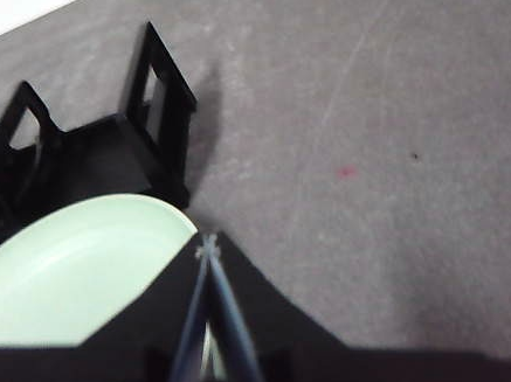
gripper-frame offset to the green plate @ (59, 279)?
8.7 cm left, then 11.2 cm down, then 14.2 cm forward
